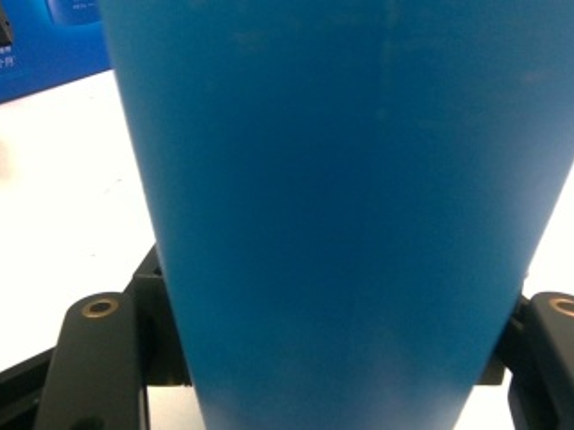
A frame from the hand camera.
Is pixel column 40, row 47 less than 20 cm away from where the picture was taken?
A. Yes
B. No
B.
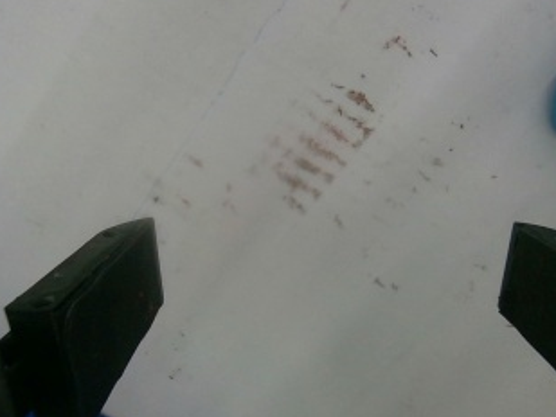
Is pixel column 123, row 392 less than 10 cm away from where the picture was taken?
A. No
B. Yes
A.
